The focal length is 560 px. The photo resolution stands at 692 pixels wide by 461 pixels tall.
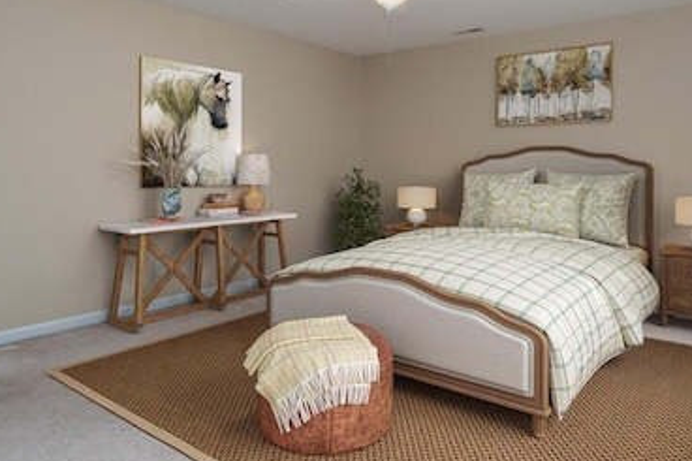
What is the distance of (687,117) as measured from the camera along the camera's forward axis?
175 inches

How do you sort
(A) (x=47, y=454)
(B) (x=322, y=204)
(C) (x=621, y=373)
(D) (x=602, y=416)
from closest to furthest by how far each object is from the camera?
(A) (x=47, y=454) < (D) (x=602, y=416) < (C) (x=621, y=373) < (B) (x=322, y=204)

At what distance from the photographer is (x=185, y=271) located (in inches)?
181

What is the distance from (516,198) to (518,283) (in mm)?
1892

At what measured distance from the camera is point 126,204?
4106 millimetres

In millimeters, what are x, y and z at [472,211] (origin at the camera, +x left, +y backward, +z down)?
(-1071, -4908, -175)

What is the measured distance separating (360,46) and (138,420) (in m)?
4.29

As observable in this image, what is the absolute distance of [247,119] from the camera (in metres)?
4.93

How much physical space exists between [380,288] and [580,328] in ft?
3.05

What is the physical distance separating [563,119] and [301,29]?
2421 millimetres

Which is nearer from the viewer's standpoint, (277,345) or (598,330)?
(277,345)

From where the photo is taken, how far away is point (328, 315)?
3.09 metres

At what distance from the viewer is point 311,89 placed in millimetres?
5586

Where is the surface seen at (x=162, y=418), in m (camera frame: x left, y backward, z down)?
(0.83, -2.57, 0.84)

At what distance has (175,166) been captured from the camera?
4199mm

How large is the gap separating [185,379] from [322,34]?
11.3 ft

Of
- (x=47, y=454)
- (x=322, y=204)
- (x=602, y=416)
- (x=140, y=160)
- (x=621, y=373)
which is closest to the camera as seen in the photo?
(x=47, y=454)

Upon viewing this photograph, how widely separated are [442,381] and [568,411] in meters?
0.59

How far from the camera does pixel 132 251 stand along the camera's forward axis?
3.99 m

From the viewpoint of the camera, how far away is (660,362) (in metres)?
3.45

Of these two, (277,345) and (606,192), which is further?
(606,192)

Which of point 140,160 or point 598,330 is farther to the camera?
point 140,160

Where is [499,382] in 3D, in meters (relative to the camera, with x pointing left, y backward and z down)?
(-0.64, -2.51, 0.64)
